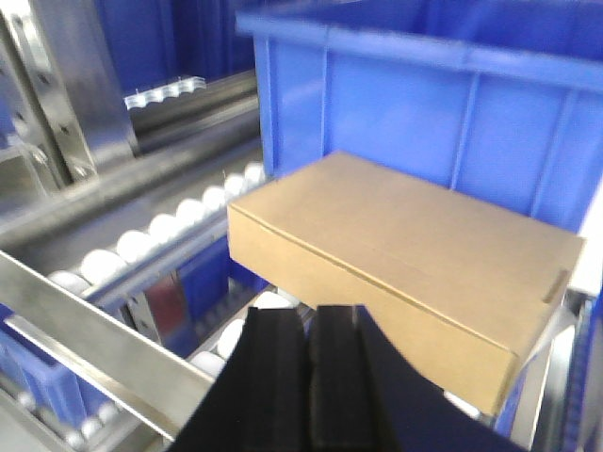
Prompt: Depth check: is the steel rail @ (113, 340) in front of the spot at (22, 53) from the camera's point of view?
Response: yes

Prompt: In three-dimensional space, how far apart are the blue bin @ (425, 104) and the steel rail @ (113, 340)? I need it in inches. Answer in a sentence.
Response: The direct distance between the blue bin @ (425, 104) and the steel rail @ (113, 340) works out to 11.9 in.

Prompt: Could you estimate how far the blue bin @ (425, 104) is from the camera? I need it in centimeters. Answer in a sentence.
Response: The range from the camera to the blue bin @ (425, 104) is 39.2 cm.

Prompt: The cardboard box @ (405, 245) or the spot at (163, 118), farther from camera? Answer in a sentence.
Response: Comparing the cardboard box @ (405, 245) with the spot at (163, 118), the object at greater depth is the spot at (163, 118).

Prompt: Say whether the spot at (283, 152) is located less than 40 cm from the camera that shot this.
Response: no

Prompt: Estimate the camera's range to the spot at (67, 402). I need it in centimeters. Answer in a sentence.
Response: The range from the camera to the spot at (67, 402) is 83.0 cm.

